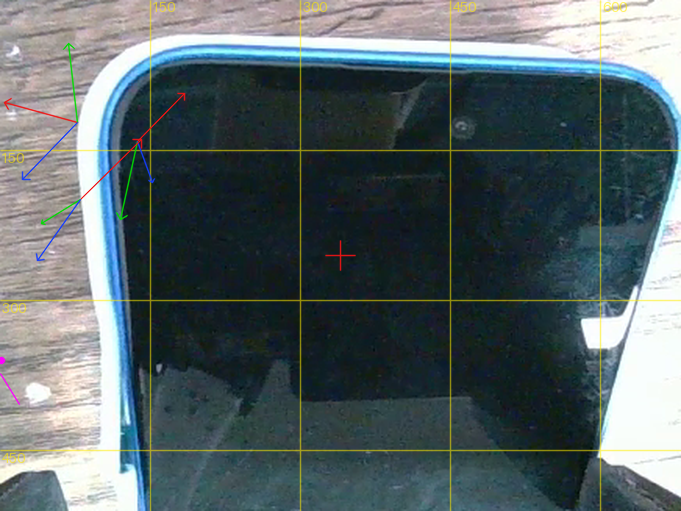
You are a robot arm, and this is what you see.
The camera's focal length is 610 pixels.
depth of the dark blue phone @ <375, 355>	8.6 cm
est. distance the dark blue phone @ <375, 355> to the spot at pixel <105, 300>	4.4 cm
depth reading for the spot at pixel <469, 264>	8.4 cm
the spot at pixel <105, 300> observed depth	9.5 cm
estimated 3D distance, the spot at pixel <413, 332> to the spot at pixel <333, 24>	4.5 cm
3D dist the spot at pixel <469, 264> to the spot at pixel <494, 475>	3.6 cm
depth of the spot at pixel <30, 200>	8.9 cm
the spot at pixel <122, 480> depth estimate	8.9 cm
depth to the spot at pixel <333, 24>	8.9 cm
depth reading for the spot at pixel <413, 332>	8.6 cm
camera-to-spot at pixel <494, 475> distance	9.6 cm
